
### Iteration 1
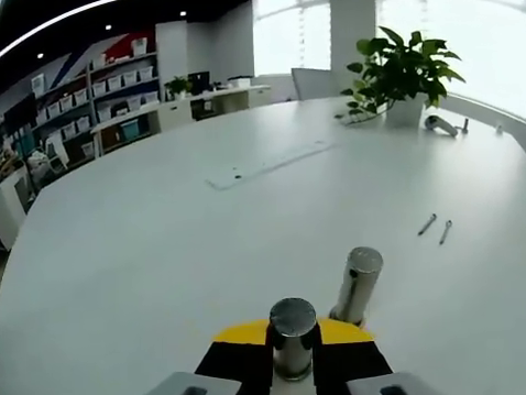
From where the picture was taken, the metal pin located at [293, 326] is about 8.4 cm away.

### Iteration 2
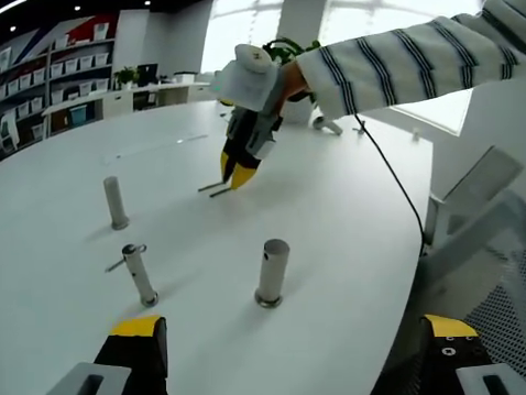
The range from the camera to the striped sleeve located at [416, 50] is 18.0 cm.

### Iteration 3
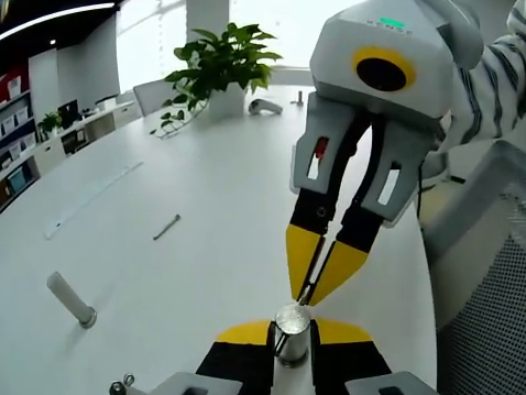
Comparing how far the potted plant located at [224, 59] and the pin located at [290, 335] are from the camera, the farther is the potted plant.
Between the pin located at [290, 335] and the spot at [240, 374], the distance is 5.2 cm.
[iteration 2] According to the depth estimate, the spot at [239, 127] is 31.7 cm from the camera.

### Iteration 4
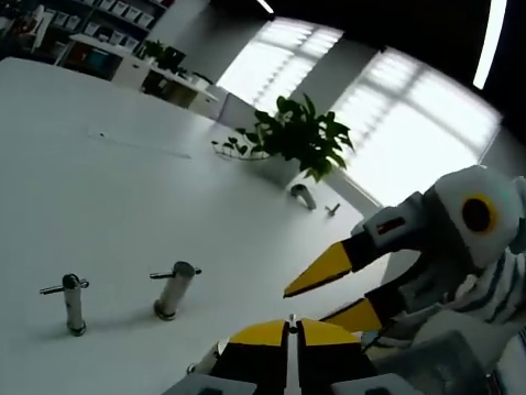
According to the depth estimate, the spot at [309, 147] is 85.8 cm from the camera.
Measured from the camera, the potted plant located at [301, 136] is 86.0 cm away.

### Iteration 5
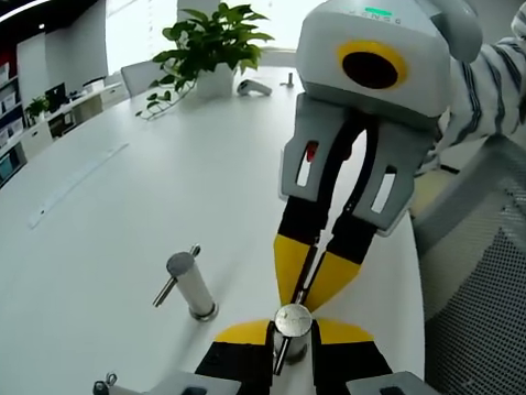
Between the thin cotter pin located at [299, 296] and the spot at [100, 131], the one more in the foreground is the thin cotter pin located at [299, 296].
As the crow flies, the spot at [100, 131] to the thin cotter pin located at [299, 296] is 79.7 cm.
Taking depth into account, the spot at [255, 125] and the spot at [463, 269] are 46.8 cm apart.

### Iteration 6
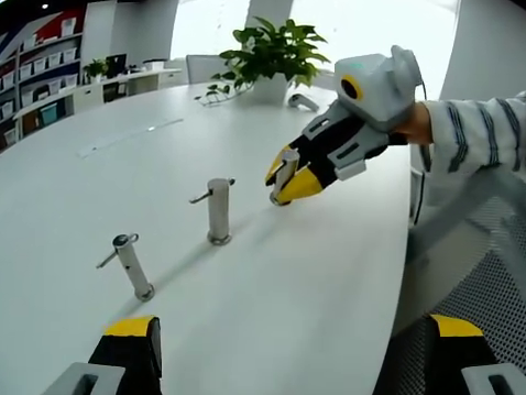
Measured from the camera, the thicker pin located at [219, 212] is 21.0 cm away.
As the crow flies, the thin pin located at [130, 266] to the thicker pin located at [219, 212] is 9.4 cm.
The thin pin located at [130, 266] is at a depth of 14.2 cm.
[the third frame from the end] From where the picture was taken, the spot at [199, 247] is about 32.1 cm away.
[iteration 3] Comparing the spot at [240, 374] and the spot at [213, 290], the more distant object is the spot at [213, 290].
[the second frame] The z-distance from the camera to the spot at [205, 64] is 371.1 cm.
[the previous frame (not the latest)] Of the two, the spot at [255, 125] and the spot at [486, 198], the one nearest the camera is the spot at [486, 198].
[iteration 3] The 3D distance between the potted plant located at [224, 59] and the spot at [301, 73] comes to 170.0 cm.
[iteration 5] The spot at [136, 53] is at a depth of 262.1 cm.
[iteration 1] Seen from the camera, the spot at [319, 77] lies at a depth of 123.5 cm.
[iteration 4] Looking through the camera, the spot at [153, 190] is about 36.6 cm away.
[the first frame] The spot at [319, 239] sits 22.1 cm from the camera.
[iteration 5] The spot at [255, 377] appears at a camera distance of 5.9 cm.
